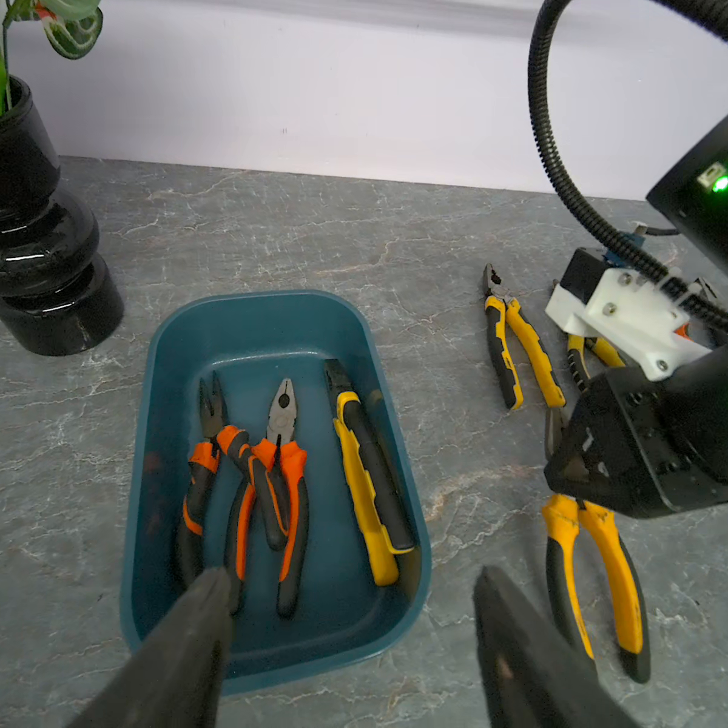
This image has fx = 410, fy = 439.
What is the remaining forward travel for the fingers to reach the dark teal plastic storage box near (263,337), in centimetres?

About 27.2 centimetres, forward only.

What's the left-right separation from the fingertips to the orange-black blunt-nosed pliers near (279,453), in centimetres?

Approximately 4.9 centimetres left.

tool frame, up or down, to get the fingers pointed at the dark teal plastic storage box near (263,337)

Move the gripper down.

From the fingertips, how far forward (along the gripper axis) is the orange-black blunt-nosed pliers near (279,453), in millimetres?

189 millimetres or so.

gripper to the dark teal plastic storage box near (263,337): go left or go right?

I'm going with left.

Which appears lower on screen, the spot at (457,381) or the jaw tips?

In the image, the jaw tips appear lower than the spot at (457,381).

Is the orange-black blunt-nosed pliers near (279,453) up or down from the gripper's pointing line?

It's down.

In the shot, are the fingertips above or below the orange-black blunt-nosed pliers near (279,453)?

In the shot, the fingertips are below the orange-black blunt-nosed pliers near (279,453).

